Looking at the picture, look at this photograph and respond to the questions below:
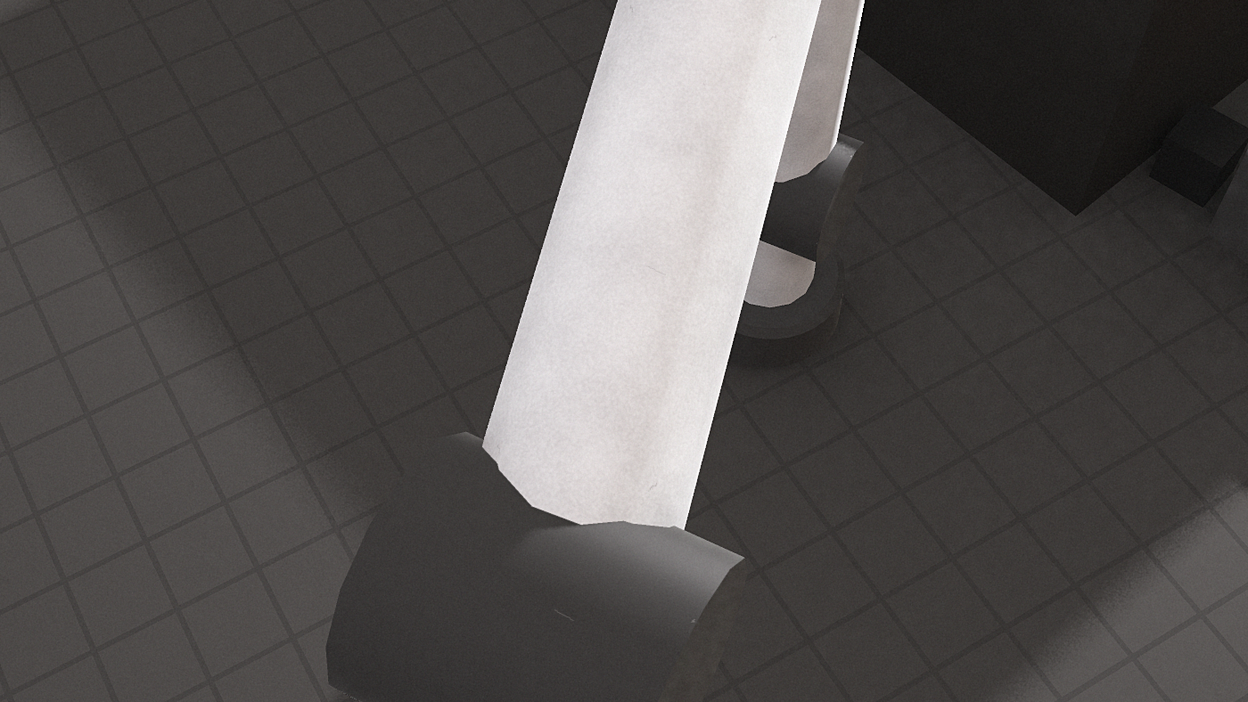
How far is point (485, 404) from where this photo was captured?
31.55 inches

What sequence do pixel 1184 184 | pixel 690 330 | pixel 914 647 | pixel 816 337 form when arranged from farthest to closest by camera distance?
pixel 1184 184 → pixel 816 337 → pixel 914 647 → pixel 690 330

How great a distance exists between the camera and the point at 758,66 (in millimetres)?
344

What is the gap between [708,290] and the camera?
0.330m

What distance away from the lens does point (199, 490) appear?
0.777 meters

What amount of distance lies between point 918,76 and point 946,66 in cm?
2.7

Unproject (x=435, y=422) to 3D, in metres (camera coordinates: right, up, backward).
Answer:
(-0.096, -0.037, -0.796)

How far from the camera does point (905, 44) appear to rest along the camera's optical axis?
35.17 inches

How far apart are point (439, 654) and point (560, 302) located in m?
0.077

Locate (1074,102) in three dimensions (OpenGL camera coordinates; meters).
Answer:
(0.233, 0.128, -0.809)

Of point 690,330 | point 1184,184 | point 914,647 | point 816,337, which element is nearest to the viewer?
point 690,330

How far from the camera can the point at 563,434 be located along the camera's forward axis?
12.37 inches

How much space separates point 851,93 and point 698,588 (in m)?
0.655

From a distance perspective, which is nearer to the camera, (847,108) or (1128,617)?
(1128,617)

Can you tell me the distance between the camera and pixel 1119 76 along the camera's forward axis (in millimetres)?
772

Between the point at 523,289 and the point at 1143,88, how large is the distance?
33.6 centimetres

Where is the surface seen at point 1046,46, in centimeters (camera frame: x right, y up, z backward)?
(21.7, 15.6, -80.1)

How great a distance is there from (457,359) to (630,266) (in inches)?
19.67

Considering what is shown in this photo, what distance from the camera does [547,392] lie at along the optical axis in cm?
31.9

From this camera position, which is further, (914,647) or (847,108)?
(847,108)

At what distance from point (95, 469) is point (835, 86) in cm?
41.1

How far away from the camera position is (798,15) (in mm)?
355

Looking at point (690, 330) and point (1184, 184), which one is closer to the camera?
point (690, 330)
